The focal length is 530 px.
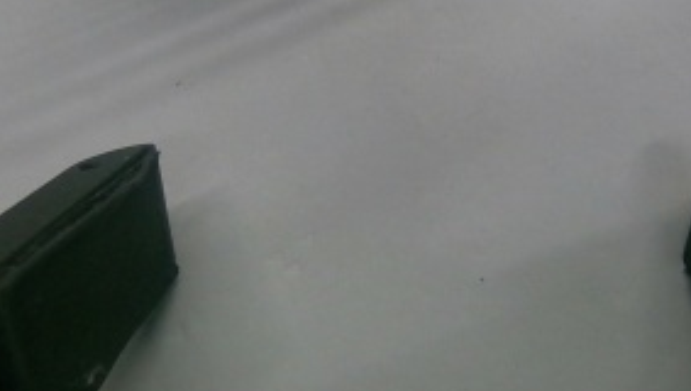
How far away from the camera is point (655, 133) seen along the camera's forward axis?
10.0 centimetres

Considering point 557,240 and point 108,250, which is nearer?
point 108,250

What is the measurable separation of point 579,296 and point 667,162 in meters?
0.033

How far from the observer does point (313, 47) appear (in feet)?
0.369

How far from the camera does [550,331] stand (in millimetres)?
89

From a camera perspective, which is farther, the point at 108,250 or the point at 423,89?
the point at 423,89

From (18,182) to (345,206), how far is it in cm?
6.3

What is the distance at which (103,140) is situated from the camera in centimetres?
10.8

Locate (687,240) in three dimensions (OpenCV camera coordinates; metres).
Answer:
(0.060, 0.008, 0.088)

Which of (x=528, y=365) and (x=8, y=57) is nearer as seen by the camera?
(x=528, y=365)

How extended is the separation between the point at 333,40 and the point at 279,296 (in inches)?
2.16

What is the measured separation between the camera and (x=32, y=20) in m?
0.120

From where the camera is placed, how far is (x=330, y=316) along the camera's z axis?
93 mm

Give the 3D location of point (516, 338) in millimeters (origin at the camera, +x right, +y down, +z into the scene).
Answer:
(29, 24, 89)

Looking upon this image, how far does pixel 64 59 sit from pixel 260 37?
1.62 inches

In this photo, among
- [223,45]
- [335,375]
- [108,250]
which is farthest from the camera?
[223,45]

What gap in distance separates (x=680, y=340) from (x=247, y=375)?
73 mm

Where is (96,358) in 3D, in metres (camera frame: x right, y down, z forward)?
(-0.030, 0.020, 0.068)

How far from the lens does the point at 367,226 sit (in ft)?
0.322

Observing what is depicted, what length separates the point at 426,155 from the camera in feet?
0.335

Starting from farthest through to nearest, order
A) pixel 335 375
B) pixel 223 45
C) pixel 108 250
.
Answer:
pixel 223 45 → pixel 335 375 → pixel 108 250

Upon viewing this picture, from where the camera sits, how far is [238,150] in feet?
0.345
